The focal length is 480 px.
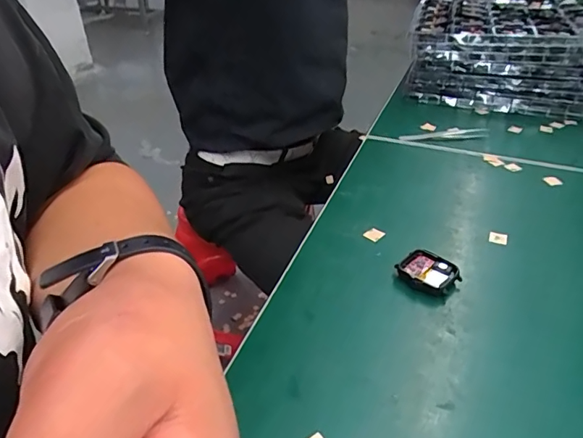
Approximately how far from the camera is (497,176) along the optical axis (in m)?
0.54

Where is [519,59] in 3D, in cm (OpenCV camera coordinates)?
(31.0, -21.6, 63.0)

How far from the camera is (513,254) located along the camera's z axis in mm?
415

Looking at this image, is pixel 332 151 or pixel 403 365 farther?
pixel 332 151

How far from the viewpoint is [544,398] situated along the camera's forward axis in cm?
29.8

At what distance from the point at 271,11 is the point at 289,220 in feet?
1.07

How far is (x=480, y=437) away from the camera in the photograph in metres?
0.28

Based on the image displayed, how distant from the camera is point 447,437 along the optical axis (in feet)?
0.92

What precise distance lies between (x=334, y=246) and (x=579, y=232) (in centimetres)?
23.4

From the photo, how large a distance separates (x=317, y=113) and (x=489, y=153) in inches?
12.30

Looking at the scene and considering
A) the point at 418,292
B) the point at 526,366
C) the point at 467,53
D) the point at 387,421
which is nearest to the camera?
the point at 387,421

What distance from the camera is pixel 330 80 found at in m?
0.79

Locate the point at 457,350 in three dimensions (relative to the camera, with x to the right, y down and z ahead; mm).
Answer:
(118, 93, 332)

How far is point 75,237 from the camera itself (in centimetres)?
29.5

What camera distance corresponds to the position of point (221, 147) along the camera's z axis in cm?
78.3

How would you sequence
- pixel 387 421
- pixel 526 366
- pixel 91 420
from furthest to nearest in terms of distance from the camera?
1. pixel 526 366
2. pixel 387 421
3. pixel 91 420

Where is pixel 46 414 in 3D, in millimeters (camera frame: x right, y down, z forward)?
(-57, 46, 115)

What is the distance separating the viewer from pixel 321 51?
764mm

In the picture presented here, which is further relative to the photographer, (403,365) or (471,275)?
(471,275)

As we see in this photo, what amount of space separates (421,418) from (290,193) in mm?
577

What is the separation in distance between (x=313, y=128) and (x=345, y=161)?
0.827ft

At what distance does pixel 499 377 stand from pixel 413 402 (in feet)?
0.21

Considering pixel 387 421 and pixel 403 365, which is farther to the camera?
pixel 403 365
